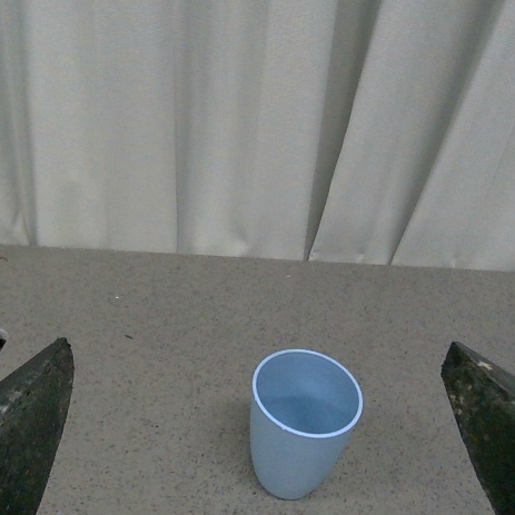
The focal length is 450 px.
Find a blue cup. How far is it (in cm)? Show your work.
Position in the image: (307, 399)
Edges: (306, 350), (306, 494)
Size in pixels = 494 - 350 = 144 px
Actual size: about 11.0 cm
Depth = focal length * actual size / size in pixels = 450 * 11.0 / 144 = 34.4 cm
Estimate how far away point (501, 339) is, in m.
0.546
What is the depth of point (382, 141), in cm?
55.8
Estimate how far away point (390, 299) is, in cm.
59.8
